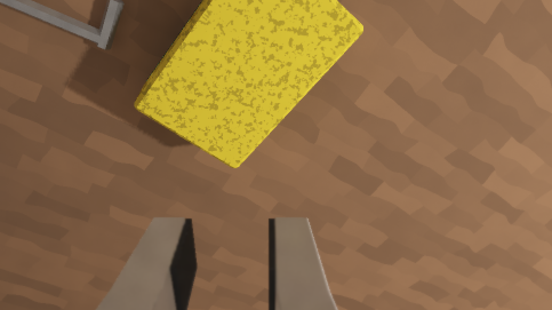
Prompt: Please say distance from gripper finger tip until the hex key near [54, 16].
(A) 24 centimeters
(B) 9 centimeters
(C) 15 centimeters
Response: C

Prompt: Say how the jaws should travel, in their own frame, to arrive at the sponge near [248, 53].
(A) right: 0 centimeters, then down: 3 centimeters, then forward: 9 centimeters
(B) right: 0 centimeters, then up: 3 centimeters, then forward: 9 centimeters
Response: B

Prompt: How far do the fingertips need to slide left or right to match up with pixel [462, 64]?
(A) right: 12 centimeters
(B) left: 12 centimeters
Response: A

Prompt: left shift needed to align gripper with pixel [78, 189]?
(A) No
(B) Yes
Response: B

